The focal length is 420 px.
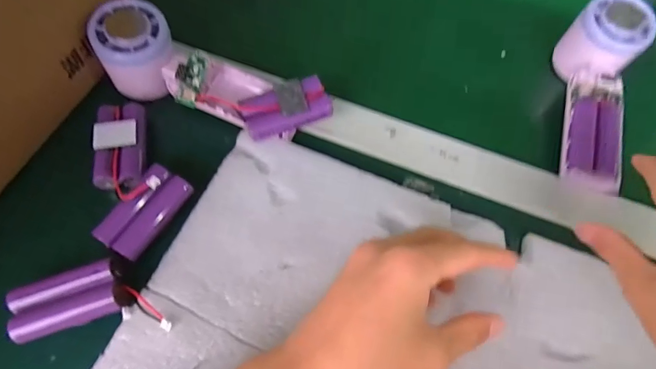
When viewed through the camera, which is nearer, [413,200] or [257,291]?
[257,291]

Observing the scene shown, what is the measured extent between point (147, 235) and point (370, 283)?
0.17 meters

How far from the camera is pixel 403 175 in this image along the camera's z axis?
12.98 inches

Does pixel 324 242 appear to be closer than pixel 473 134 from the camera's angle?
Yes

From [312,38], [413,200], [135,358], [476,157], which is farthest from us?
[312,38]

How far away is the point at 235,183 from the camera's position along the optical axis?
12.10 inches

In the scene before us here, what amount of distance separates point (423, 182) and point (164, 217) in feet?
0.64

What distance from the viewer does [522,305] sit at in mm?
275

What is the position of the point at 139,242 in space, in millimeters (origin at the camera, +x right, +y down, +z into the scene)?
(-130, 40, 281)

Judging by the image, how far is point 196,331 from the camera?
0.832 ft

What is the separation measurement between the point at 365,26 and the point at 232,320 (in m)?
0.34

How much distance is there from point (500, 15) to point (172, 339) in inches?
17.79

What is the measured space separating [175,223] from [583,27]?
36.1 cm

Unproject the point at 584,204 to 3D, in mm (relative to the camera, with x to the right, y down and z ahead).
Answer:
(191, 15, 312)

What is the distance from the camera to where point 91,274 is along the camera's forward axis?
10.10 inches

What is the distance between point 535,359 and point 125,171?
312 mm

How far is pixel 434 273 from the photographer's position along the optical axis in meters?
0.20

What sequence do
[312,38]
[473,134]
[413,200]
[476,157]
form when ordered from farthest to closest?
[473,134] > [312,38] > [476,157] > [413,200]

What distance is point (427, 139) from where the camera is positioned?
13.70 inches

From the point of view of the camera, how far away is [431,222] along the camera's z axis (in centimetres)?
30.0

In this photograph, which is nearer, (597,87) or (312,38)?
(597,87)

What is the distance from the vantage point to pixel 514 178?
0.33m

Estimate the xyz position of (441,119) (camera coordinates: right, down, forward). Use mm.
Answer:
(130, -73, 485)
